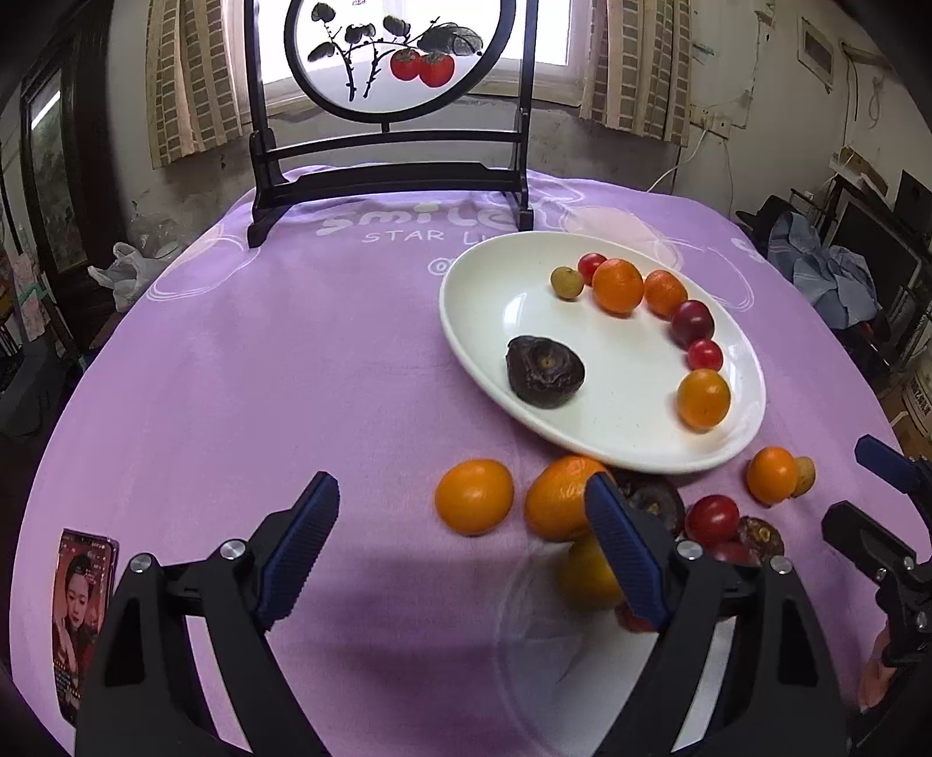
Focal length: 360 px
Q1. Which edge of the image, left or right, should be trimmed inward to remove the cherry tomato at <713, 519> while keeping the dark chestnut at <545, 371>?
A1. right

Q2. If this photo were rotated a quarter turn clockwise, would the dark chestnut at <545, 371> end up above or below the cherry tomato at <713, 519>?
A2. above

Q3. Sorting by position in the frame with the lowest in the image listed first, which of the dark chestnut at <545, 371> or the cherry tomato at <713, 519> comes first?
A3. the cherry tomato

